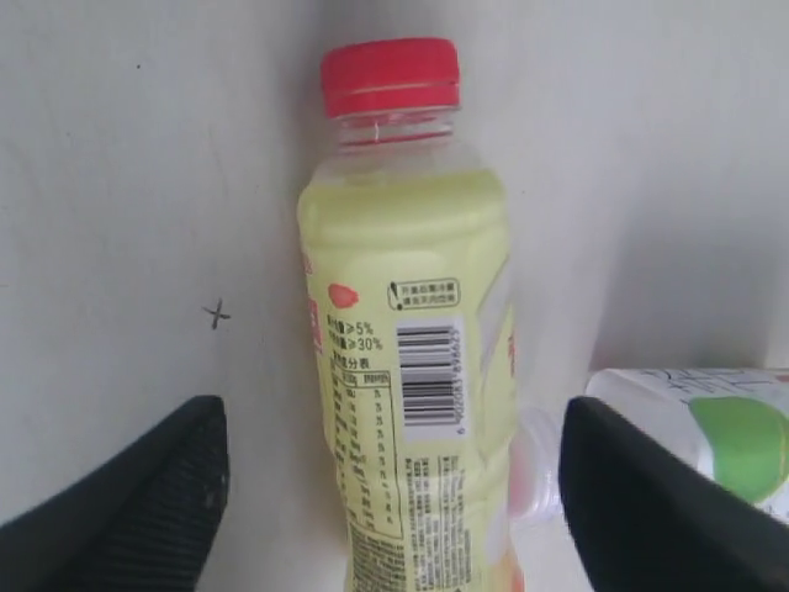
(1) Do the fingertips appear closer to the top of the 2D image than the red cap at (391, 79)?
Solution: No
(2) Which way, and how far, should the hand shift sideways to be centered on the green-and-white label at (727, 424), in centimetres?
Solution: 12.2 cm right
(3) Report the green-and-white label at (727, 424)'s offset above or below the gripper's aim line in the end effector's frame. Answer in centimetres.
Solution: 5.7 cm down
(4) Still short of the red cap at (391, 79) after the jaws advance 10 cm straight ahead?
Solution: No
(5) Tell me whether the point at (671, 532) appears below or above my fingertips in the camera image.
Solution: Below
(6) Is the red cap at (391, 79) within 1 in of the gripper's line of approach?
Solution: No
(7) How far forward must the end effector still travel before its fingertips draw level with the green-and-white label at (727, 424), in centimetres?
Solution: 8.9 cm
